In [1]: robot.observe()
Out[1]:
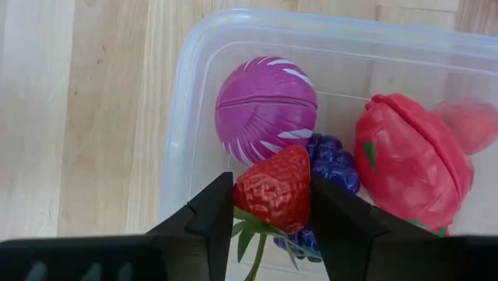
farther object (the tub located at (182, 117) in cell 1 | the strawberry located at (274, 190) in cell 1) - The tub.
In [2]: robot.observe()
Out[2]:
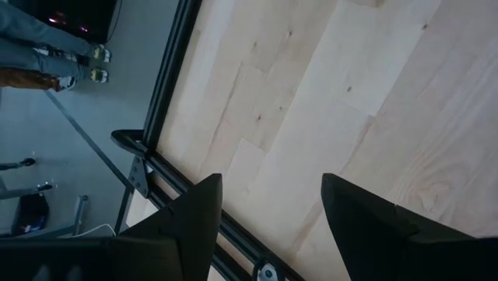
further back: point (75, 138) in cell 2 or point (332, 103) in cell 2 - Point (75, 138) in cell 2.
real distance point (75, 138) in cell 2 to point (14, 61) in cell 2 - 101.9 centimeters.
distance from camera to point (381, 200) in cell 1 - 12.3 centimeters.
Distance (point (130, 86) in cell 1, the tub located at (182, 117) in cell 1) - 4.0 centimeters.
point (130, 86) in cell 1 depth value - 16.1 centimeters.
